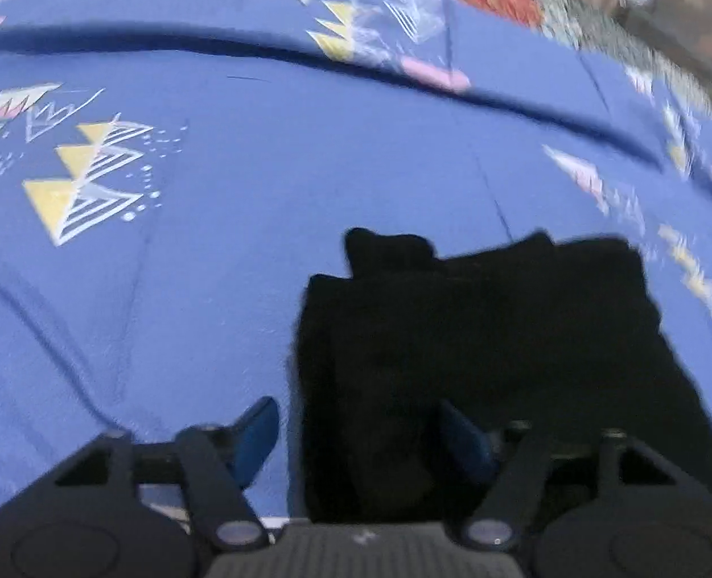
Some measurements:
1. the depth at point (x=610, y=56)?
546 millimetres.
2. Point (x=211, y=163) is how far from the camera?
275 millimetres.
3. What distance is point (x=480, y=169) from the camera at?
362 millimetres.
